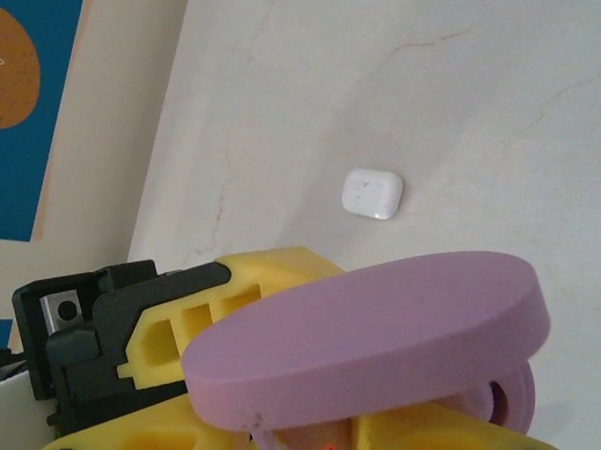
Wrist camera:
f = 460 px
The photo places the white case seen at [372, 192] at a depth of 425 mm.
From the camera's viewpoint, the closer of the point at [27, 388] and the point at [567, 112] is the point at [27, 388].
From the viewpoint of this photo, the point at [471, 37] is 404 mm away.
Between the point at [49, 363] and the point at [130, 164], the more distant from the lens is the point at [130, 164].
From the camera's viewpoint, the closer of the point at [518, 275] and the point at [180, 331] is the point at [518, 275].
